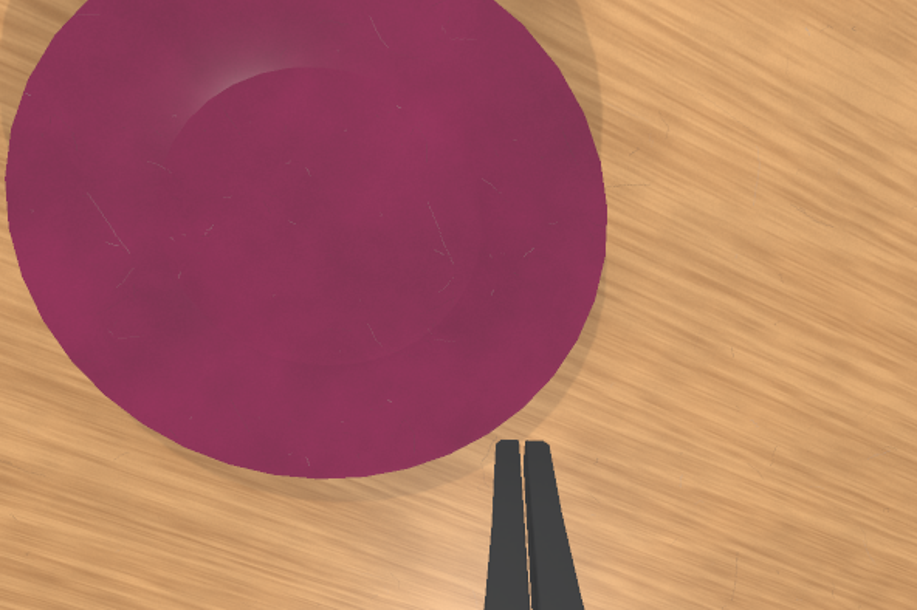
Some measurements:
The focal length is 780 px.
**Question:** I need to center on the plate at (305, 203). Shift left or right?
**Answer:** From the hand's current position, the plate is to the left.

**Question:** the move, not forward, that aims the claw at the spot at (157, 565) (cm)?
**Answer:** For a straight-on approach to the spot at (157, 565), shift the end effector 14.6cm to the left and 19.0cm down.

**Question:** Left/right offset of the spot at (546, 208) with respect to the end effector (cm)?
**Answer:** The lateral offset of the spot at (546, 208) from the gripper fingertips is 1.5cm to the right.

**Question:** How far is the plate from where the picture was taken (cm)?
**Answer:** From the viewpoint of this photo, the plate is 27.0cm away.

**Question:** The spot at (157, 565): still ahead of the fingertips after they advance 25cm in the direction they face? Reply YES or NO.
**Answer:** NO.

